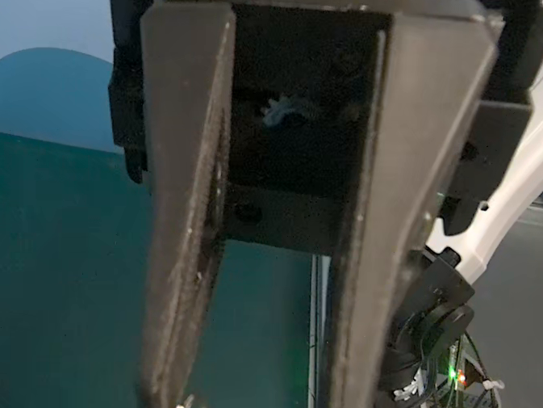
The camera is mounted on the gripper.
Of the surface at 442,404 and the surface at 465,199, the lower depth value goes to the surface at 465,199.
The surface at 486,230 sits 0.442 m from the camera.
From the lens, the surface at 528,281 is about 0.668 m away.
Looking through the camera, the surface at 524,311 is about 0.630 m away.
